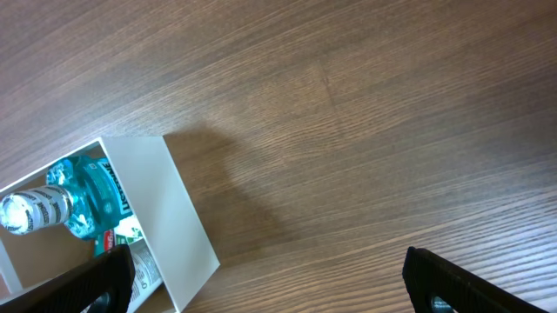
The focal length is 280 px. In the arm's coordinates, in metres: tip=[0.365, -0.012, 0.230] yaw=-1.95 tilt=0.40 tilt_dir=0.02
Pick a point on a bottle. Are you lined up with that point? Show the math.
Bottle: at (80, 200)
Going straight down, the gripper lands at: (310, 172)
Offset right in the image ≈ -0.185 m
Offset up in the image ≈ -0.012 m
Image right, in the arm's axes = (cos(yaw), sin(yaw)) = (cos(-1.95), sin(-1.95)) = (-0.370, -0.929)
Image up, in the arm's axes = (-sin(yaw), cos(yaw)) = (0.929, -0.370)
Move = offset right * image right + offset up * image up = -0.185 * (-0.370, -0.929) + (-0.012) * (0.929, -0.370) = (0.057, 0.176) m
Goal = tip + move = (0.365, -0.012) + (0.057, 0.176) = (0.422, 0.164) m
Distance to move = sqrt(0.057^2 + 0.176^2) = 0.185 m
Lined up (within 0.02 m)? 0.185 >= 0.02, so no
